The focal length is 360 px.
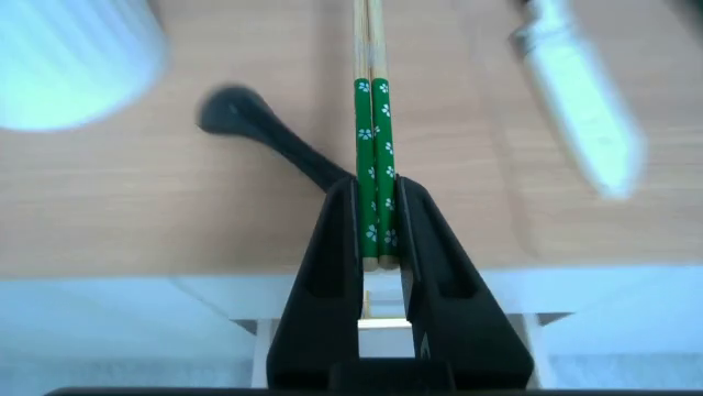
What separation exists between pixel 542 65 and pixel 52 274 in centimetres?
43.0

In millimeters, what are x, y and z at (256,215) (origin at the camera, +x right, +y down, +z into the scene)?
(-67, 13, 259)

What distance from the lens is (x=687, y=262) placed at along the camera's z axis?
242 millimetres

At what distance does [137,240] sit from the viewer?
0.249 m

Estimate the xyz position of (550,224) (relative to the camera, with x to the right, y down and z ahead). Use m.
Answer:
(0.142, 0.019, 0.250)

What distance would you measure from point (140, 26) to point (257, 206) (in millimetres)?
170

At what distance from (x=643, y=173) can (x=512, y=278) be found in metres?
0.135

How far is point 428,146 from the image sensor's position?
0.290 m

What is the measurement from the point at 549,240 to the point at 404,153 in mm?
122

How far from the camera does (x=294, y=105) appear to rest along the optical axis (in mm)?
319

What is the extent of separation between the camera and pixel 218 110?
0.283 meters

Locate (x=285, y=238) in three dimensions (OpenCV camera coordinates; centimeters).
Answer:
(-4.5, 2.8, 25.0)

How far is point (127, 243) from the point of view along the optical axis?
248mm

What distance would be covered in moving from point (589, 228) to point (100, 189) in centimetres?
36.2

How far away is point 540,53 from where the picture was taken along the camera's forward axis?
0.332 m

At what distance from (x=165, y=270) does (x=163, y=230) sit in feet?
0.093

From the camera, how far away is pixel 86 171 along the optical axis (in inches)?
11.12

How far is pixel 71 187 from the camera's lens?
27.5 cm
